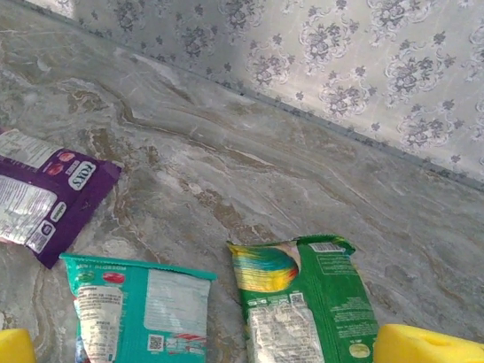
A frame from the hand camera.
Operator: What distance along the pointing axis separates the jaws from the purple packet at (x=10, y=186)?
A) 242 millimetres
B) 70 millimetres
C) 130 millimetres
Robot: A) 242 millimetres
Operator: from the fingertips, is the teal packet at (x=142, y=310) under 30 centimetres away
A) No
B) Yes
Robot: B) Yes
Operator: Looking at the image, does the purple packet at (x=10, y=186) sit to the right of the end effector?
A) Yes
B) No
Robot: B) No
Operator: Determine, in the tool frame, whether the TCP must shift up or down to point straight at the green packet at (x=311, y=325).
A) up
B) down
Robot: B) down
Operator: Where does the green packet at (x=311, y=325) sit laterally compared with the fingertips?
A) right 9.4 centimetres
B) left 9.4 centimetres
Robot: A) right 9.4 centimetres
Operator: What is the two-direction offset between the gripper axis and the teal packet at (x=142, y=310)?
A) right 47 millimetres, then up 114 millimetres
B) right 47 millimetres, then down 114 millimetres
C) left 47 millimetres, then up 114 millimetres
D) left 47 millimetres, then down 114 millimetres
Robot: D) left 47 millimetres, then down 114 millimetres
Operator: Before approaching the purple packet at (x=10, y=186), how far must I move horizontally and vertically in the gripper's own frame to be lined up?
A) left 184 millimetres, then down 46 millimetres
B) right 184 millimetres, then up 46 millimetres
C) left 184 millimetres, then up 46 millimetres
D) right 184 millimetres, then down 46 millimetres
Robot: A) left 184 millimetres, then down 46 millimetres
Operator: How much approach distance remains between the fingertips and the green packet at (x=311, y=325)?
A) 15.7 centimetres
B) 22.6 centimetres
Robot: A) 15.7 centimetres
